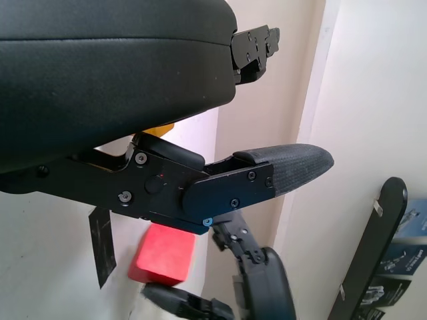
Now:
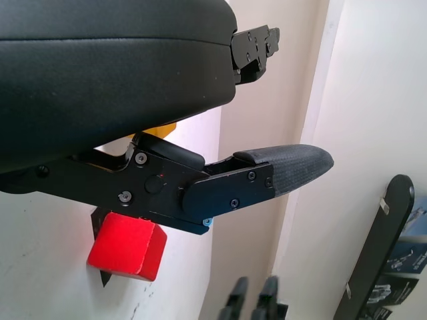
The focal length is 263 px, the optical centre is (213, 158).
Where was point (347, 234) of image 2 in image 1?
[341, 236]
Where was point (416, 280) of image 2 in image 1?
[409, 281]
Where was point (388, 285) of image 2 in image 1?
[381, 287]
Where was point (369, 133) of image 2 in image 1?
[364, 135]
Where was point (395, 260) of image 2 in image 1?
[389, 261]
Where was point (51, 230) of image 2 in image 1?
[49, 231]
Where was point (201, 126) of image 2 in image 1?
[198, 127]
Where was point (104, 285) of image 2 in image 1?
[101, 287]
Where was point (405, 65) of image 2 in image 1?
[399, 69]
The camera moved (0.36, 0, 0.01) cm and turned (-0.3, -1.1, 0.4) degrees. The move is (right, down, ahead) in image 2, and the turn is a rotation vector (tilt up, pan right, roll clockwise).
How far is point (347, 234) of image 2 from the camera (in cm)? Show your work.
Match in image 1: (341, 236)
Lens distortion: small
Corrected for the turn = (341, 236) rotated by (0.3, 1.1, -0.4) degrees = (348, 234)
Parallax in x = 348 - 347 = 1 px, too small to triangulate
Estimated depth ~ 110.6 cm
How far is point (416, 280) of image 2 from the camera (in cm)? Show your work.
Match in image 1: (409, 281)
Lens distortion: small
Corrected for the turn = (409, 281) rotated by (0.3, 1.1, -0.4) degrees = (417, 280)
Parallax in x = 417 - 416 = 1 px, too small to triangulate
Estimated depth ~ 108.8 cm
